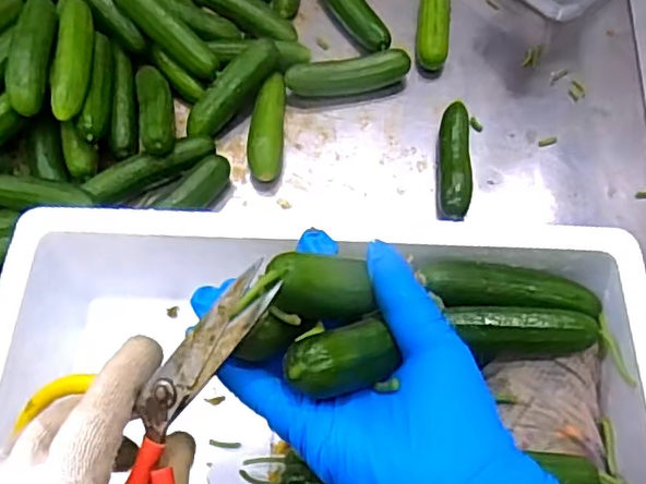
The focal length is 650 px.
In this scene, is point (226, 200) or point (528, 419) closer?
point (528, 419)

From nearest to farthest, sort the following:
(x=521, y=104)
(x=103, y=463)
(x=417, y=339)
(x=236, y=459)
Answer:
(x=103, y=463) → (x=417, y=339) → (x=236, y=459) → (x=521, y=104)

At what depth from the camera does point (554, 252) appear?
0.445m

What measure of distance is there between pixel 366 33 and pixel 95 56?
0.838 feet

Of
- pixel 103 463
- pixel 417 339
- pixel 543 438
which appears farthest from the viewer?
pixel 543 438

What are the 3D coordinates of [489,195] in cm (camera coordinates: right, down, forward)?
(15.1, -4.2, 59.1)

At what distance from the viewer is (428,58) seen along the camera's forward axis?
2.077 ft

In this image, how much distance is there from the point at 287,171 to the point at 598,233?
274mm

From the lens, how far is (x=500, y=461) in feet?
0.905

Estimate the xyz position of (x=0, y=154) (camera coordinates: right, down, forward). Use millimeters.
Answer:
(-286, -78, 579)

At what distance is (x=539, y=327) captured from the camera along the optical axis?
1.370 feet

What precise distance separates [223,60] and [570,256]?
36.0cm

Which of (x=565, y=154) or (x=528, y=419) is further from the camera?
(x=565, y=154)

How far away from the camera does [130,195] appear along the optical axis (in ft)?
1.855

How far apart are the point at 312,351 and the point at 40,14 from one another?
17.57 inches

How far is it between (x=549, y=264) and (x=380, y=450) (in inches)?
9.11

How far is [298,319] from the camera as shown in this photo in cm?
28.3

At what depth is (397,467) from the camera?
266mm

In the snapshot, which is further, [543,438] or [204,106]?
[204,106]

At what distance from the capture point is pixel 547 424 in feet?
1.375

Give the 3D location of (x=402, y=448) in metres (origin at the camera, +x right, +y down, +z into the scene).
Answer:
(0.033, 0.086, 0.271)

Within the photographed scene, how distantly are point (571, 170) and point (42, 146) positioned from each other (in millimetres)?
474

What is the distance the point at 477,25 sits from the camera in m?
0.671
